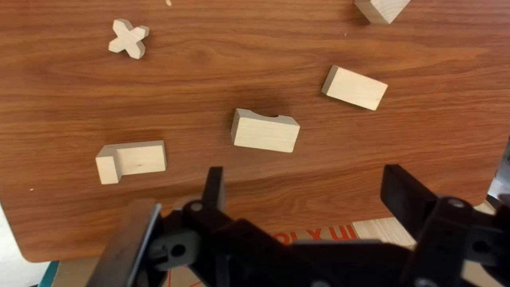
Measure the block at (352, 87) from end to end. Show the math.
True span ≈ 6.2 cm
Opposite edges: (326, 78), (381, 98)
Span in the image = √((381 − 326)² + (98 − 78)²) = 59 px
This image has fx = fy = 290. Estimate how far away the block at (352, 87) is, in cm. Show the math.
Depth = focal length × true span / span in the image = 290 × 6.2 / 59 = 30.5 cm
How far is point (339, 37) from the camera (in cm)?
29.2
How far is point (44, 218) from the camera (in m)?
0.327
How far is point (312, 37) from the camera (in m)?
0.288
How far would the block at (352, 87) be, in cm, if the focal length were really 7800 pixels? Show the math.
Depth = focal length × true span / span in the image = 7800 × 6.2 / 59 = 819.7 cm
